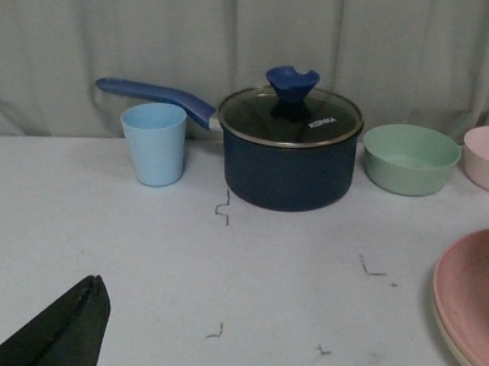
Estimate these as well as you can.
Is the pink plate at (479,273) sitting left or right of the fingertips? For alignment with the pink plate at (479,273), the direction of travel is right.
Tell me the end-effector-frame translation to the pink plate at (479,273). In the gripper's frame, the offset from the fingertips to the pink plate at (479,273) is 201 mm right, 242 mm down and 279 mm forward.
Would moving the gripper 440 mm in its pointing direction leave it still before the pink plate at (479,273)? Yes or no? No.
